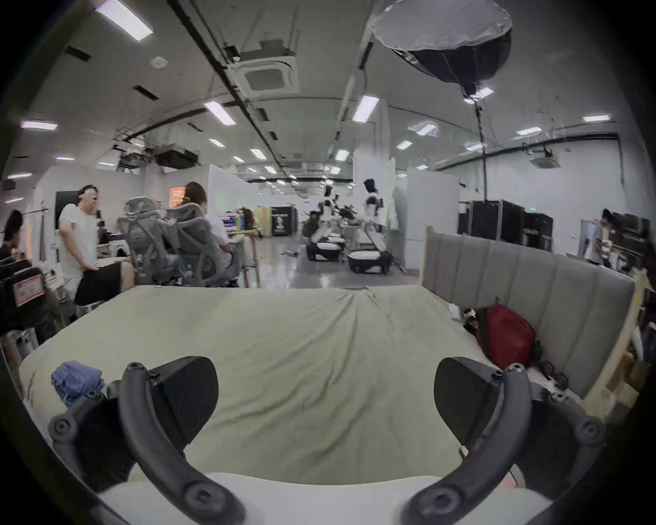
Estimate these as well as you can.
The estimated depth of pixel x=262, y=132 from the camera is 5.267 m.
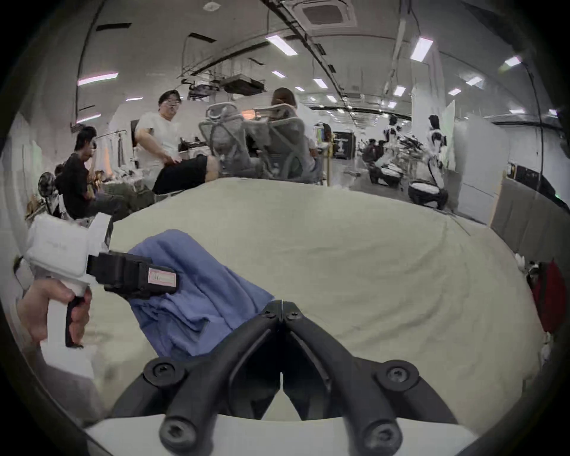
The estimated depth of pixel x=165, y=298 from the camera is 0.175 m.
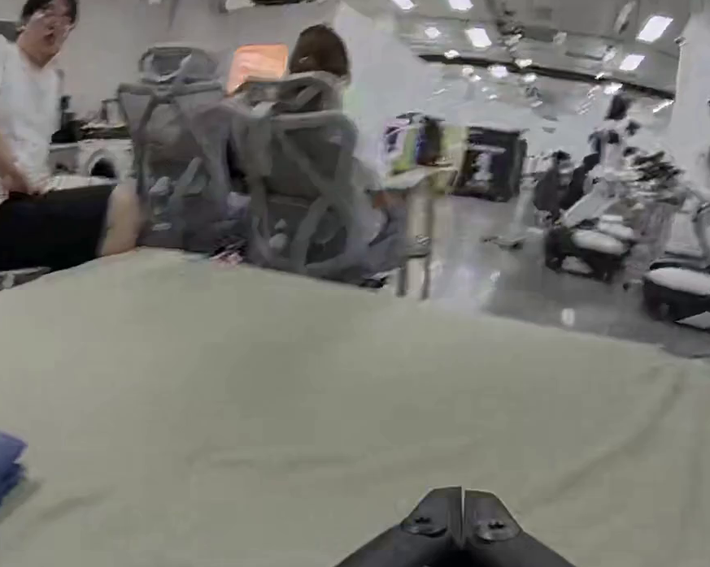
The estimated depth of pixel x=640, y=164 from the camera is 2.986 m.
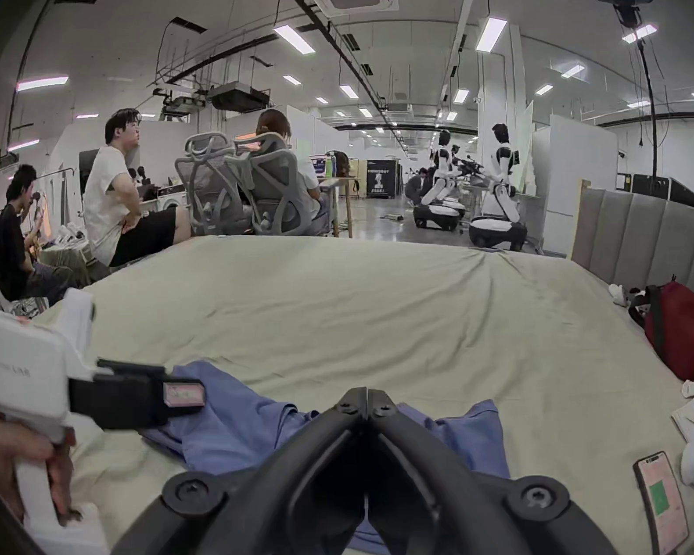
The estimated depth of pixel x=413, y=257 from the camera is 0.837 m.
